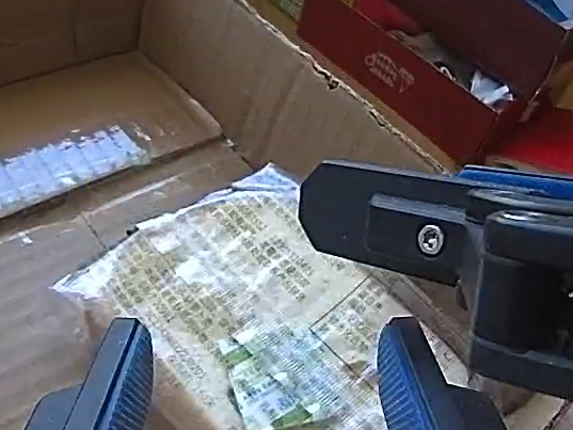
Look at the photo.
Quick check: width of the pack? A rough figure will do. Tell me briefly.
3 cm, roughly.
